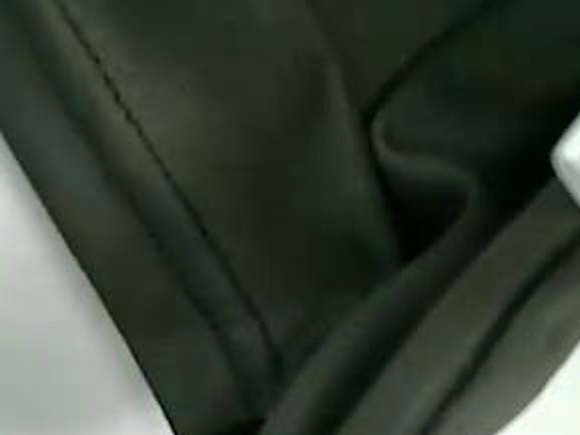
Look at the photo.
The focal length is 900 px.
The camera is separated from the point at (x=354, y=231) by 128 millimetres.
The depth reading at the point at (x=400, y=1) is 124 millimetres.
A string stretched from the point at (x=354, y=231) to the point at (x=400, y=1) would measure 31 millimetres.
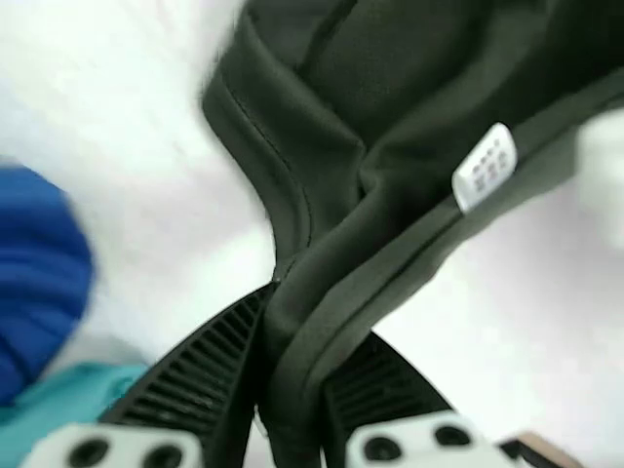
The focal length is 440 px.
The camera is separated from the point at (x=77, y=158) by 166 millimetres.
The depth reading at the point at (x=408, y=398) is 86 millimetres.
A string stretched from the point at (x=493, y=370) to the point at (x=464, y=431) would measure 130 millimetres.
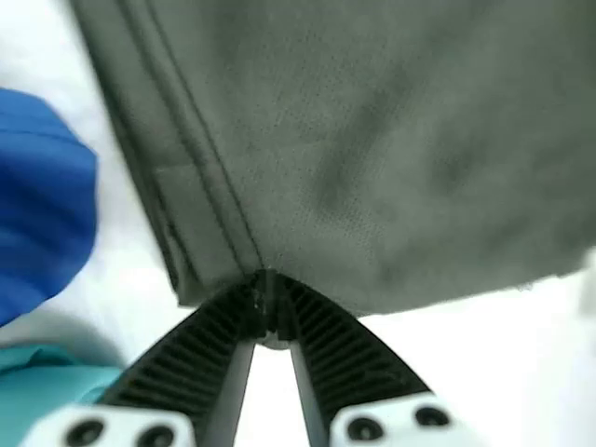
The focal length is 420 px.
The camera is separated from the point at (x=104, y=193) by 130 millimetres.
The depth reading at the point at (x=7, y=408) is 118 millimetres.
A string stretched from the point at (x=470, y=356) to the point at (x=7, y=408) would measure 153 millimetres.
